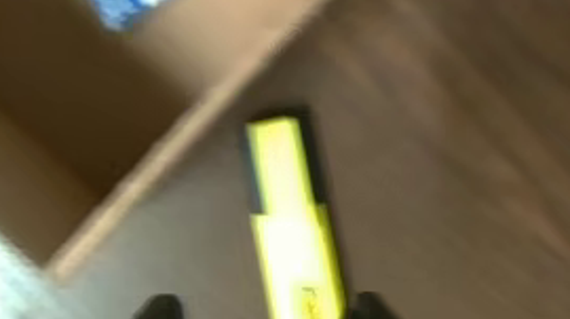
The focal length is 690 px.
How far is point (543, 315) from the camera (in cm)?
26.7
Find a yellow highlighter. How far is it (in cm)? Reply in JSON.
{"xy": [294, 235], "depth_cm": 25.0}
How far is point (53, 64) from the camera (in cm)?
25.6
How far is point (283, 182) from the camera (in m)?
0.25
